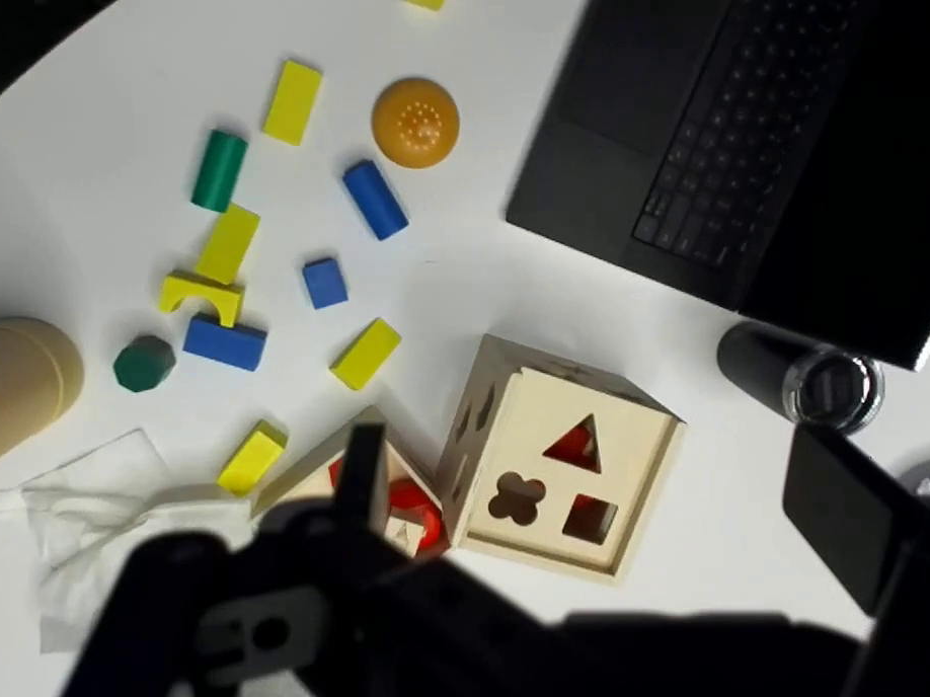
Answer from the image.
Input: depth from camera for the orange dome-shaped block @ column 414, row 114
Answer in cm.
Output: 60.1 centimetres
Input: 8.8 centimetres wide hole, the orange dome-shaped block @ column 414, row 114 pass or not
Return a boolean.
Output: true
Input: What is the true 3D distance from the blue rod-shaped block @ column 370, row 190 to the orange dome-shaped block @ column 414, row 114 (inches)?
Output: 2.8 inches
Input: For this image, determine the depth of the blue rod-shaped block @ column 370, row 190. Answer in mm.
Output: 600 millimetres
